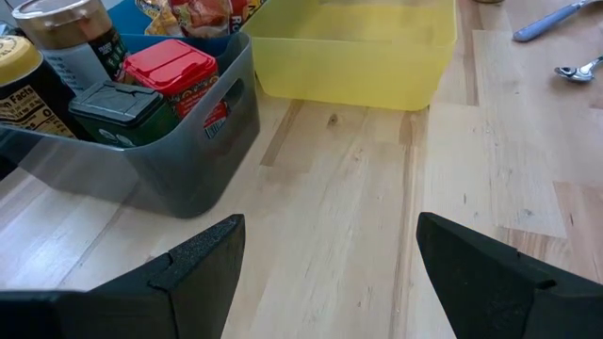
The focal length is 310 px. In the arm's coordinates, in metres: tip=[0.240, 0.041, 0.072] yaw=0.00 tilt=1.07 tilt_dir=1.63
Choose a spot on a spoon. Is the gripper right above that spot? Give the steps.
Spoon: at (580, 74)
Spot straight below the gripper: (337, 306)
Offset right in the picture ≈ 0.239 m
Offset up in the picture ≈ 0.198 m
Picture right, in the arm's axes = (cos(yaw), sin(yaw)) = (cos(0.00), sin(0.00)) = (1.000, 0.000)
Picture up, in the arm's axes = (-sin(yaw), cos(yaw)) = (0.000, 1.000)
Move = offset right * picture right + offset up * picture up = 0.239 * (1.000, 0.000) + 0.198 * (0.000, 1.000) = (0.239, 0.198) m
New position = tip + move = (0.240, 0.041) + (0.239, 0.198) = (0.479, 0.239) m
Distance to move = sqrt(0.239^2 + 0.198^2) = 0.310 m
Lined up (within 0.02 m)? 0.310 >= 0.02, so no
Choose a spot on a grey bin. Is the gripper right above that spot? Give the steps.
Grey bin: at (166, 177)
Spot straight below the gripper: (337, 306)
Offset right in the picture ≈ -0.100 m
Offset up in the picture ≈ 0.063 m
Picture right, in the arm's axes = (cos(yaw), sin(yaw)) = (cos(0.00), sin(0.00)) = (1.000, 0.000)
Picture up, in the arm's axes = (-sin(yaw), cos(yaw)) = (0.000, 1.000)
Move = offset right * picture right + offset up * picture up = -0.100 * (1.000, 0.000) + 0.063 * (0.000, 1.000) = (-0.100, 0.063) m
New position = tip + move = (0.240, 0.041) + (-0.100, 0.063) = (0.140, 0.104) m
Distance to move = sqrt((-0.100)^2 + 0.063^2) = 0.118 m
Lined up (within 0.02 m)? 0.118 >= 0.02, so no
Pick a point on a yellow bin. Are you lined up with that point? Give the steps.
Yellow bin: at (352, 52)
Spot straight below the gripper: (337, 306)
Offset right in the picture ≈ 0.025 m
Offset up in the picture ≈ 0.178 m
Picture right, in the arm's axes = (cos(yaw), sin(yaw)) = (cos(0.00), sin(0.00)) = (1.000, 0.000)
Picture up, in the arm's axes = (-sin(yaw), cos(yaw)) = (0.000, 1.000)
Move = offset right * picture right + offset up * picture up = 0.025 * (1.000, 0.000) + 0.178 * (0.000, 1.000) = (0.025, 0.178) m
New position = tip + move = (0.240, 0.041) + (0.025, 0.178) = (0.265, 0.219) m
Distance to move = sqrt(0.025^2 + 0.178^2) = 0.180 m
Lined up (within 0.02 m)? 0.180 >= 0.02, so no
